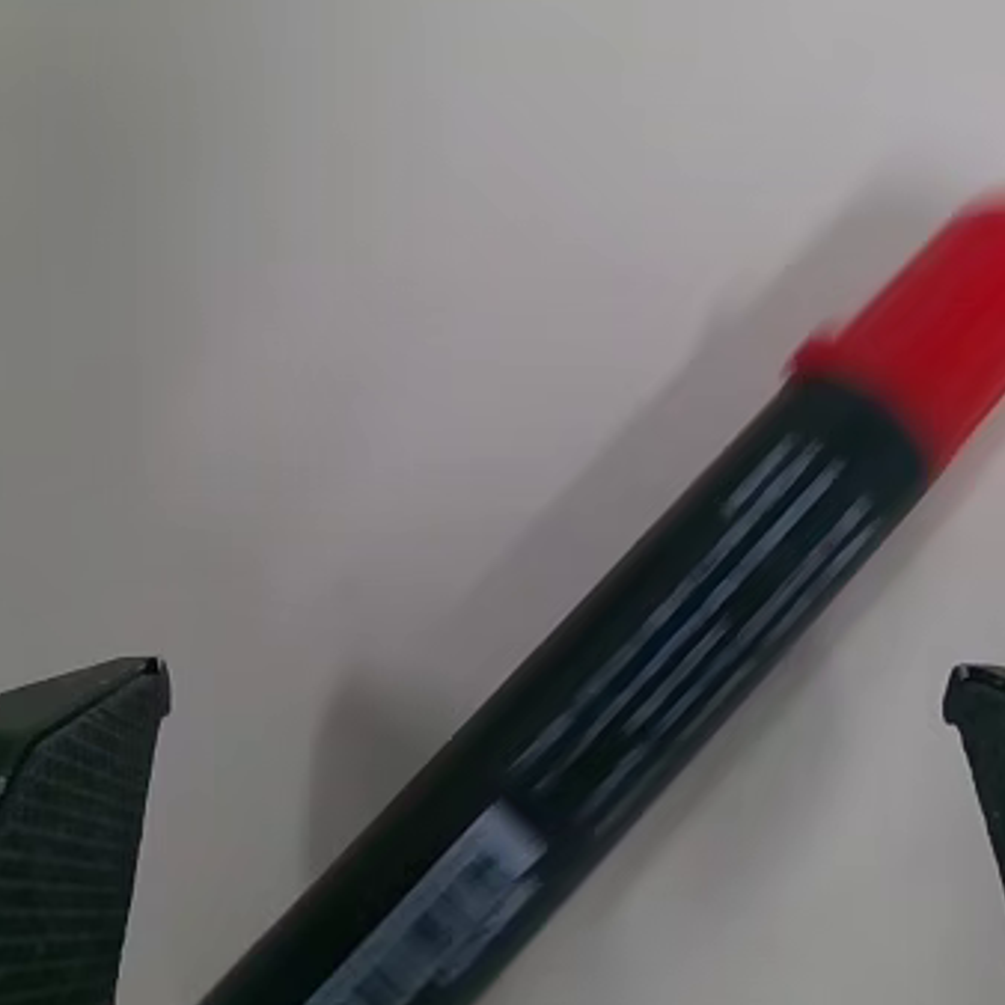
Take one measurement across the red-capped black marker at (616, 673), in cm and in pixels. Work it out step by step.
True size ≈ 1.9 cm
Endpoints: (559, 622), (701, 749)
Size in the image = √((701 - 559)² + (749 - 622)²) = 191 px
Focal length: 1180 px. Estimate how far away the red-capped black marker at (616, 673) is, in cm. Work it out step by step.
Distance from the camera = focal length × true size / size in the image = 1180 × 1.9 / 191 = 11.7 cm
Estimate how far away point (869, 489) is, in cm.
11.8
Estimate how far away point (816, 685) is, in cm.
13.2
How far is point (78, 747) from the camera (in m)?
0.08
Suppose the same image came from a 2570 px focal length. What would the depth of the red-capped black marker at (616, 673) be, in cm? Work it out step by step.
Distance from the camera = focal length × true size / size in the image = 2570 × 1.9 / 191 = 25.6 cm
